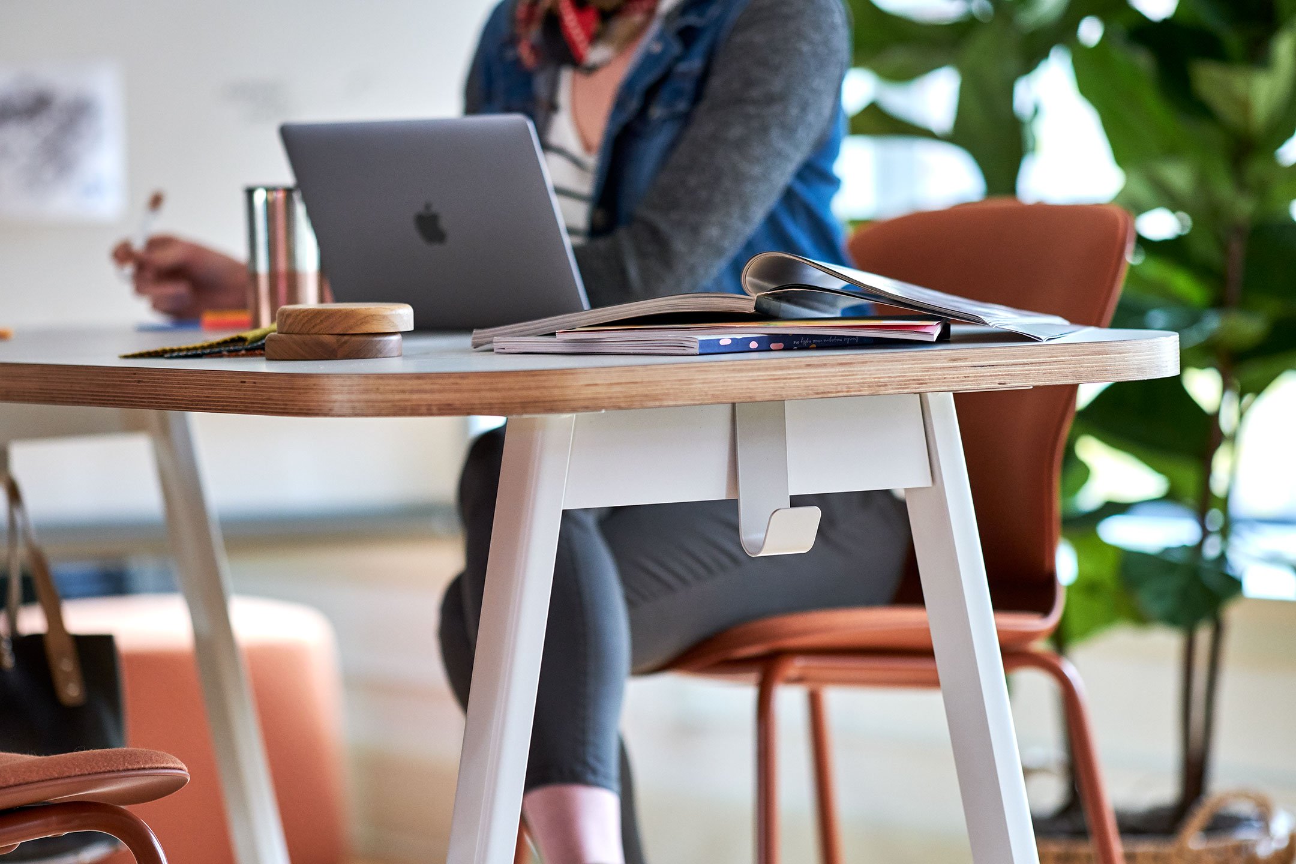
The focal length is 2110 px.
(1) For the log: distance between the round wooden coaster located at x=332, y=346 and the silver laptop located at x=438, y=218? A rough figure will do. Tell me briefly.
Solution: roughly 1 ft
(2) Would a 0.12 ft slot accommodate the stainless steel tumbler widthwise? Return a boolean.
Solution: False
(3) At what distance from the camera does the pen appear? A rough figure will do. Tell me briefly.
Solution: 7 ft from the camera.
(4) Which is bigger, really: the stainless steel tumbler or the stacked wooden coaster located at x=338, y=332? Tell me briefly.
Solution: It'd be the stainless steel tumbler.
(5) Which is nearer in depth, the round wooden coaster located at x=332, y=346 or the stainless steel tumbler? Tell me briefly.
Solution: The round wooden coaster.
